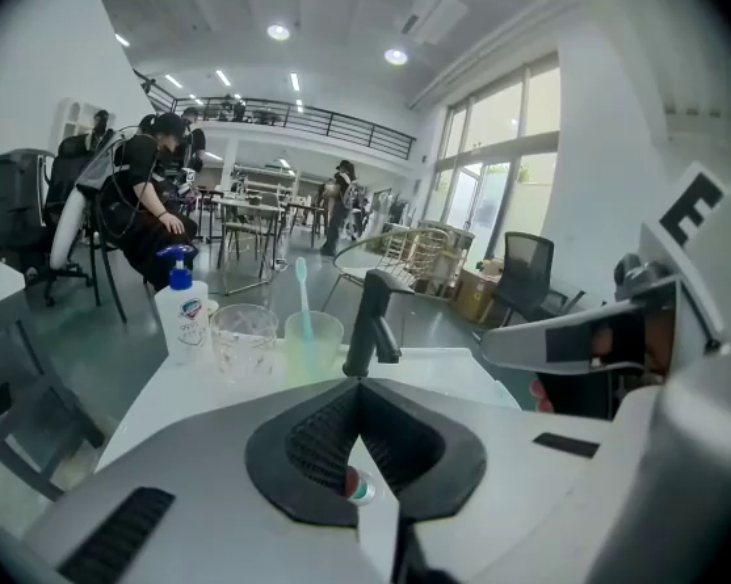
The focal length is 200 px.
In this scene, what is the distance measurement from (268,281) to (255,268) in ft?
1.148

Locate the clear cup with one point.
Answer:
(243, 340)

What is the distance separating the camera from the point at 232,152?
4.038 m

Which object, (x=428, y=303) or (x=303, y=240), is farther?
(x=303, y=240)

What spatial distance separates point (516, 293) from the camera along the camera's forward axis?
1.361 metres

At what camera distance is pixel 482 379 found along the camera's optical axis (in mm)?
367

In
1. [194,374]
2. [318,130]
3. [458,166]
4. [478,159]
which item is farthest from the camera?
[318,130]

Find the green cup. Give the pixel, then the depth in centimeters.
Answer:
(313, 345), 24.6 centimeters

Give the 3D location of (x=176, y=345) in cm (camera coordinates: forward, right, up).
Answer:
(20.2, -25.7, -7.7)

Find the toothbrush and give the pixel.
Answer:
(301, 271)

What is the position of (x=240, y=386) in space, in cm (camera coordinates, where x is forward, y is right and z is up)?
(22.9, -16.8, -13.1)

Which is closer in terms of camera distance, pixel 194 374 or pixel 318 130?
pixel 194 374

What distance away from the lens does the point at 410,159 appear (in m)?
5.289

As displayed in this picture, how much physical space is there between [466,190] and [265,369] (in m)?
4.675

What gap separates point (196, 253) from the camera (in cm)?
81.2

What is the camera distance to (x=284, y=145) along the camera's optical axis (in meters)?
4.309

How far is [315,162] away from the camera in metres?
4.954

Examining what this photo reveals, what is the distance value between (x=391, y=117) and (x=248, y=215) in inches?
221.92

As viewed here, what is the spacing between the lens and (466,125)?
3.422 meters

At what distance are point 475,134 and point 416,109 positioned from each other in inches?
108.90
